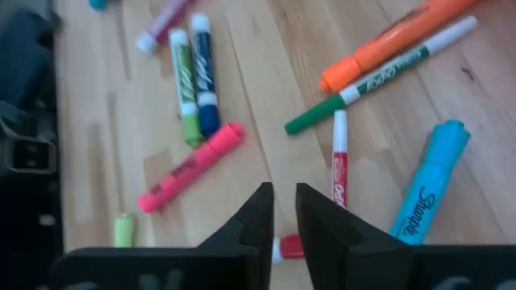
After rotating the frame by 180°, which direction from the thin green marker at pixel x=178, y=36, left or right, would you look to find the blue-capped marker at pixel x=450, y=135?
left
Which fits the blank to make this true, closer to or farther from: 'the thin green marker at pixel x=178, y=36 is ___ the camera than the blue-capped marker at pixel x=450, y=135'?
farther from
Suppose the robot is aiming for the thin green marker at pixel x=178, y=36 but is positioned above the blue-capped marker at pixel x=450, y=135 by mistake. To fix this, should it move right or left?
left
